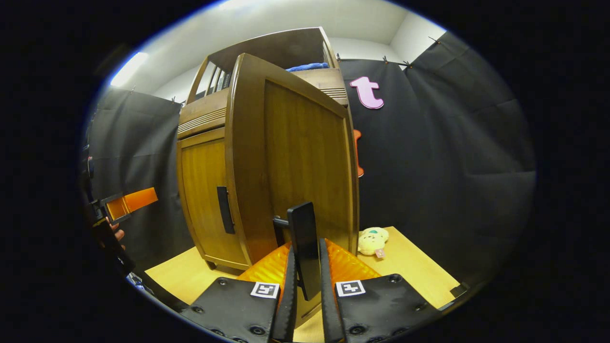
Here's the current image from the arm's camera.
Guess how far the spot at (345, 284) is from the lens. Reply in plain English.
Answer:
The estimated depth of the spot at (345, 284) from the camera is 6.2 cm.
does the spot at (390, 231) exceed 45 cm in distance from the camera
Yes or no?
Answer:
Yes.
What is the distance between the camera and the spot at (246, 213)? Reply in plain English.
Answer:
Looking through the camera, the spot at (246, 213) is about 11.8 cm away.
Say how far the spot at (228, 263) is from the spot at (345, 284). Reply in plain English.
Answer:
Going straight from the spot at (228, 263) to the spot at (345, 284) covers 52.7 cm.
